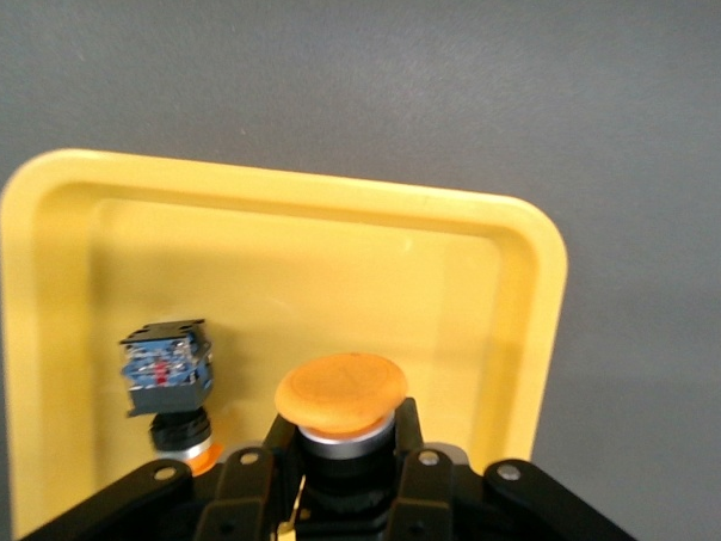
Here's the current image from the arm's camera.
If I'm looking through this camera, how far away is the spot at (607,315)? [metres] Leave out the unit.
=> 0.262
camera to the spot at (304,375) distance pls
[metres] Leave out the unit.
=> 0.141
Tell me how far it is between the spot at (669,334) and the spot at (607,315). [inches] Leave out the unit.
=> 1.6
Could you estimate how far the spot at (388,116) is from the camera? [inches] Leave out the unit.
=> 9.3
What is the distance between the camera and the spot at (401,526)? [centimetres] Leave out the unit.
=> 8.6
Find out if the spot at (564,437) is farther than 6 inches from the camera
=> yes
